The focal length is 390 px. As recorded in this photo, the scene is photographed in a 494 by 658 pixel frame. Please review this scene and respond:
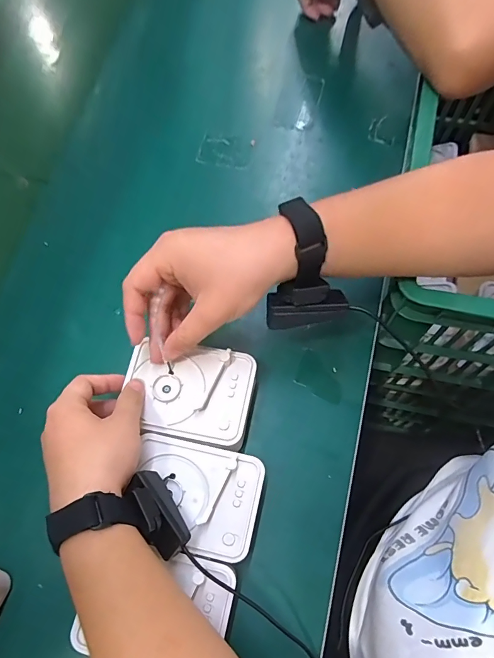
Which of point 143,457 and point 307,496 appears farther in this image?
point 307,496

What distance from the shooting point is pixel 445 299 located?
1.326 ft

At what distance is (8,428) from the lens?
39.0 centimetres

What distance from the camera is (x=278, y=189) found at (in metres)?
0.577

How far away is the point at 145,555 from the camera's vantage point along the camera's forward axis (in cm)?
24.3

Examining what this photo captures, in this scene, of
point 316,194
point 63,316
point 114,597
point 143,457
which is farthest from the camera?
point 316,194

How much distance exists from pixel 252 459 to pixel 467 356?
28.5 centimetres

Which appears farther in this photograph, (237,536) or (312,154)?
(312,154)

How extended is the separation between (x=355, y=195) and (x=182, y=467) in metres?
0.278

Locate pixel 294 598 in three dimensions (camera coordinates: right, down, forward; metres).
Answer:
(0.044, 0.253, 0.318)

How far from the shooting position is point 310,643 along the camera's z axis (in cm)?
29.3

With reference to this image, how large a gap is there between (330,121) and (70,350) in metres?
0.460

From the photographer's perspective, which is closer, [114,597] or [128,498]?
[114,597]

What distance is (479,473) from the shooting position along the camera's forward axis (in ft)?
1.268

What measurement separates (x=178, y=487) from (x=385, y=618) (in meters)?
0.223

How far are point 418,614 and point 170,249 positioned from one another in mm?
377

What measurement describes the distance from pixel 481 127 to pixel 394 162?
249mm

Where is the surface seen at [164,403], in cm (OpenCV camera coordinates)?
(-8.2, 7.9, 37.3)

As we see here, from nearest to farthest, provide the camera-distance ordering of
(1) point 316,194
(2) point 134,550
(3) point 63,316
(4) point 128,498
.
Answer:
1. (2) point 134,550
2. (4) point 128,498
3. (3) point 63,316
4. (1) point 316,194

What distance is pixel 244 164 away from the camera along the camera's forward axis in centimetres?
58.6

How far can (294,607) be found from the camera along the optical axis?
0.312 m

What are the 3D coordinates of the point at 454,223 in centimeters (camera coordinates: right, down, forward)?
(16.7, -7.4, 37.6)

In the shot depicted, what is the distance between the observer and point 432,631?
0.285 meters
